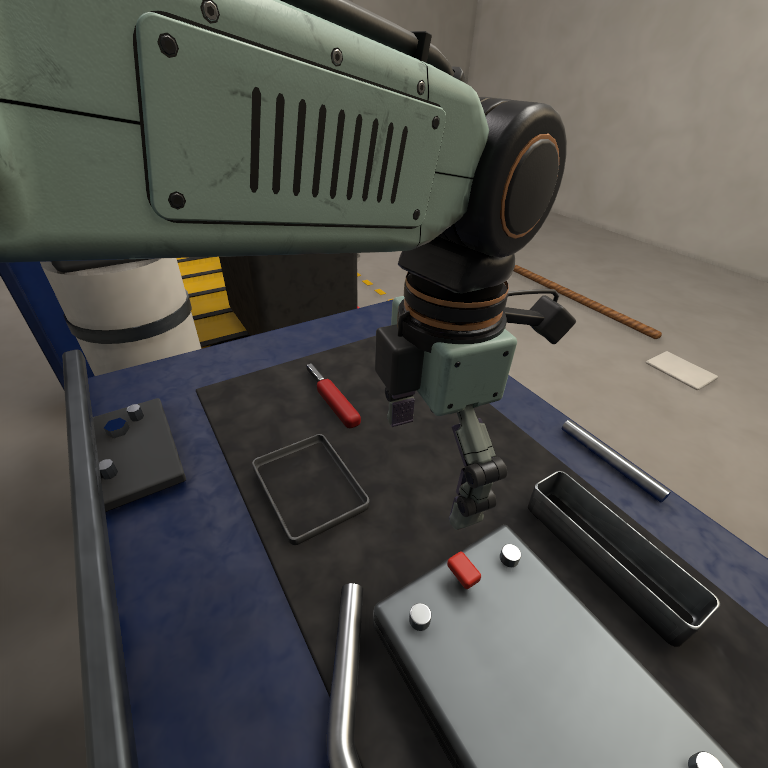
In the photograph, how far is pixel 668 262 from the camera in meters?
3.719

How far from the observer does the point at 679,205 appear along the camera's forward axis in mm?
3790

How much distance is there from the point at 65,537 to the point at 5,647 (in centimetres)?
34.3

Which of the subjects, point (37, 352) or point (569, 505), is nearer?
point (569, 505)

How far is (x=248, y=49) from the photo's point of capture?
0.335 ft

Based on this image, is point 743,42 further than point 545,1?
No

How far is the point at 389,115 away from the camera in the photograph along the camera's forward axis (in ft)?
0.452

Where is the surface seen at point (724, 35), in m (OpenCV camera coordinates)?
(2.599, -2.660, 3.201)

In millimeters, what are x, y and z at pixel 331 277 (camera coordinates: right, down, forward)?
(-214, -433, 1706)

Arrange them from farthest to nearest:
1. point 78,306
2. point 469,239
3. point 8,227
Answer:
point 78,306
point 469,239
point 8,227

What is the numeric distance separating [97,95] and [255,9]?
0.142 feet

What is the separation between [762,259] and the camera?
341.4cm

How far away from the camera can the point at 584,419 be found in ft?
6.627

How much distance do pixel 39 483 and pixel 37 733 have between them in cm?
89.5

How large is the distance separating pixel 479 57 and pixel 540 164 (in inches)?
248.75

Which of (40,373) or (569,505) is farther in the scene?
(40,373)

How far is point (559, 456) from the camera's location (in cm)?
69.2

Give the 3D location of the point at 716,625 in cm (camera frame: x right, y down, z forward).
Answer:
(38.3, 27.8, 48.3)

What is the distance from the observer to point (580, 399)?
2141 millimetres

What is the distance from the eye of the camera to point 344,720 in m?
0.387

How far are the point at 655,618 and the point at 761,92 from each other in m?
4.392

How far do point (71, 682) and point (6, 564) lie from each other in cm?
51.1

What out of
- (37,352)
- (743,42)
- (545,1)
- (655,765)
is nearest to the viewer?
(655,765)
